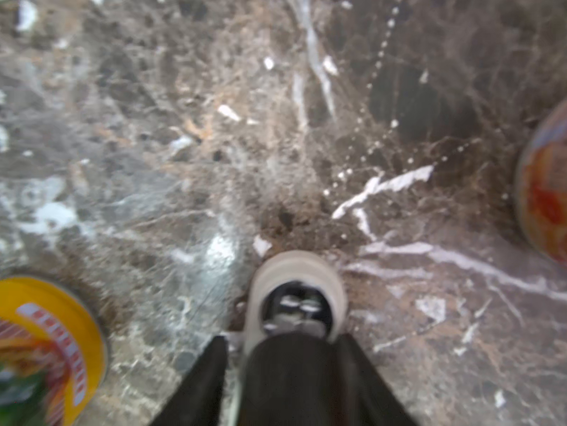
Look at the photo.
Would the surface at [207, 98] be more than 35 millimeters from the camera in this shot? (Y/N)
Y.
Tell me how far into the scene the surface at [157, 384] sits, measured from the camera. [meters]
0.111 meters.
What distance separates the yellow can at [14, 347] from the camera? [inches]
3.0 inches.
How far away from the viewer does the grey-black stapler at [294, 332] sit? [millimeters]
79 millimeters.
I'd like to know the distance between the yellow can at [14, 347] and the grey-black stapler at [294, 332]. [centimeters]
9.2 centimeters.
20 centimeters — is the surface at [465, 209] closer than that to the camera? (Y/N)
Y.
